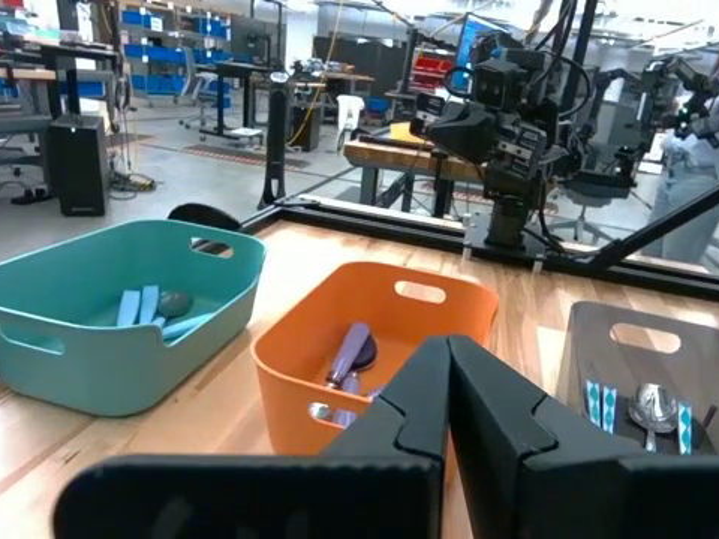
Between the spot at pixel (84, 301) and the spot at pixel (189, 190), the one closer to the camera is the spot at pixel (84, 301).
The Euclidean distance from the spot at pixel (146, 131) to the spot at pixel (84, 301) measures 5.71 meters.
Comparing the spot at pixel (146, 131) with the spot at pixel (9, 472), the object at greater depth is the spot at pixel (146, 131).
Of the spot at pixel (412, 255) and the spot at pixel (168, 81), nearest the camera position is the spot at pixel (412, 255).
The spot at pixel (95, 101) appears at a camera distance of 4.77 meters.
